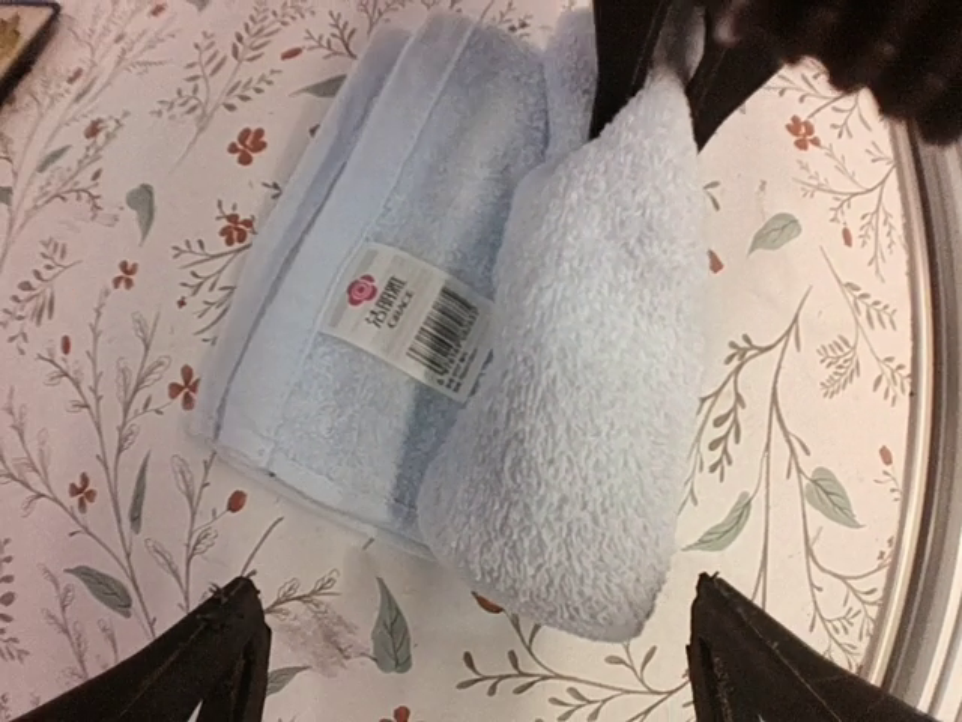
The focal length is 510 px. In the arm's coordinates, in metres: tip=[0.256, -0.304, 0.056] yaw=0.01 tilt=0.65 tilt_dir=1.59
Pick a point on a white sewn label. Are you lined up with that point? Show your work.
White sewn label: pixel (396, 307)
Spot straight below the gripper: (478, 611)
Offset right in the picture: about -0.025 m
Offset up in the picture: about 0.076 m
Picture right, in the arm's axes = (cos(yaw), sin(yaw)) = (cos(0.01), sin(0.01)) = (1.000, 0.010)
Picture up, in the arm's axes = (-sin(yaw), cos(yaw)) = (-0.010, 1.000)
Move = offset right * picture right + offset up * picture up = -0.025 * (1.000, 0.010) + 0.076 * (-0.010, 1.000) = (-0.026, 0.076) m
New position = tip + move = (0.256, -0.304) + (-0.026, 0.076) = (0.230, -0.228) m
Distance to move = sqrt((-0.026)^2 + 0.076^2) = 0.080 m
Lined up (within 0.02 m)? 0.080 >= 0.02, so no
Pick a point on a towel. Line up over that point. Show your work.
Towel: pixel (549, 500)
Spot straight below the gripper: (478, 611)
Offset right in the picture: about 0.013 m
Offset up in the picture: about 0.024 m
Picture right, in the arm's axes = (cos(yaw), sin(yaw)) = (cos(0.01), sin(0.01)) = (1.000, 0.010)
Picture up, in the arm's axes = (-sin(yaw), cos(yaw)) = (-0.010, 1.000)
Move = offset right * picture right + offset up * picture up = 0.013 * (1.000, 0.010) + 0.024 * (-0.010, 1.000) = (0.013, 0.024) m
New position = tip + move = (0.256, -0.304) + (0.013, 0.024) = (0.269, -0.280) m
Distance to move = sqrt(0.013^2 + 0.024^2) = 0.027 m
Lined up before moving (within 0.02 m)? 0.027 >= 0.02, so no
